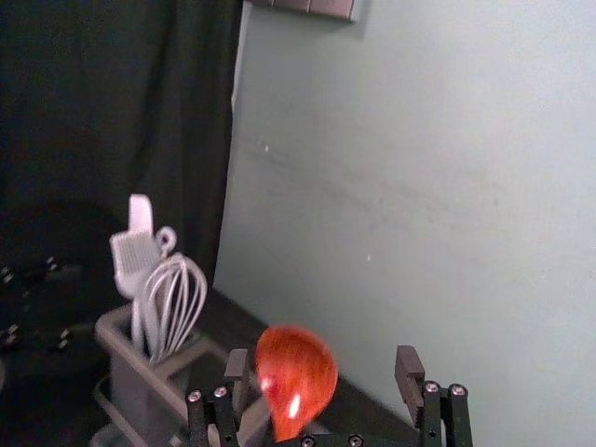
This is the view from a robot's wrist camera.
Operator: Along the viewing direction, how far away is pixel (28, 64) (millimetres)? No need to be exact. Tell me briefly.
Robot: It's 643 millimeters away.
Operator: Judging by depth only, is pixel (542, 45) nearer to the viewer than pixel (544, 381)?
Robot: yep
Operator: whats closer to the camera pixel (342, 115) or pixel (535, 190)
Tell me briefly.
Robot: Pixel (535, 190) is nearer the lens.
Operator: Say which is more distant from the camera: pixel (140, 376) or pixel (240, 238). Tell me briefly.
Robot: That's pixel (240, 238).
